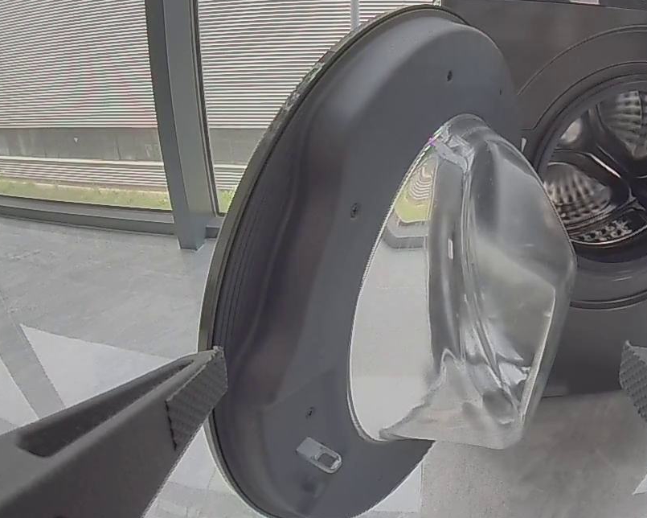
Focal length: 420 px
- estimated depth of the point at (x=151, y=142): 139.2 centimeters
- the point at (x=333, y=376) distance from viewpoint: 25.8 centimeters
- distance from camera to the point at (x=168, y=112): 115.6 centimeters
- the point at (x=245, y=77) z distance from camera: 121.1 centimeters
- the point at (x=169, y=34) camera distance: 104.9 centimeters
- the point at (x=365, y=158) camera depth: 21.4 centimeters
